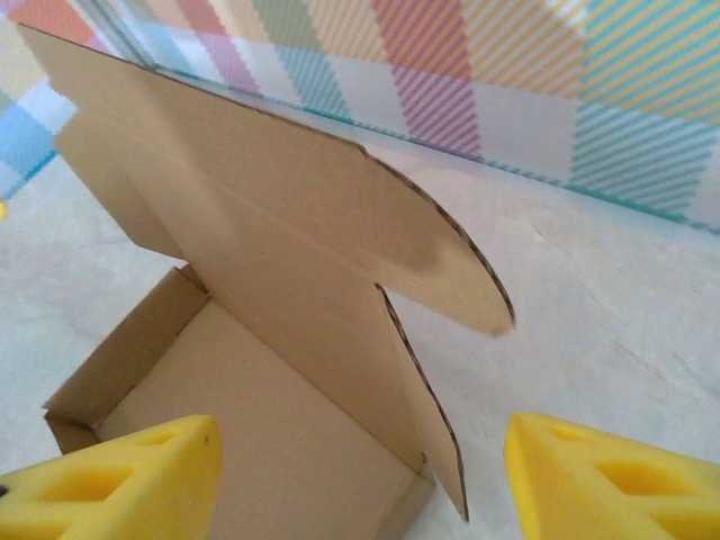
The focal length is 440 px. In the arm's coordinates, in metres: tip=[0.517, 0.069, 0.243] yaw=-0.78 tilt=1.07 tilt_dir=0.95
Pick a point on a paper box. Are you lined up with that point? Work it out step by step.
Paper box: at (300, 399)
Where the gripper would land, going straight down: (461, 520)
Gap right in the image: about -0.115 m
Gap up in the image: about 0.088 m
Image right, in the arm's axes = (cos(yaw), sin(yaw)) = (cos(-0.78), sin(-0.78)) = (0.711, -0.703)
Image up, in the arm's axes = (-sin(yaw), cos(yaw)) = (0.703, 0.711)
Move = gap right * image right + gap up * image up = -0.115 * (0.711, -0.703) + 0.088 * (0.703, 0.711) = (-0.020, 0.143) m
Target = tip + move = (0.517, 0.069) + (-0.020, 0.143) = (0.497, 0.212) m
Distance to move = sqrt((-0.020)^2 + 0.143^2) = 0.144 m
Lined up (within 0.02 m)? 0.144 >= 0.02, so no
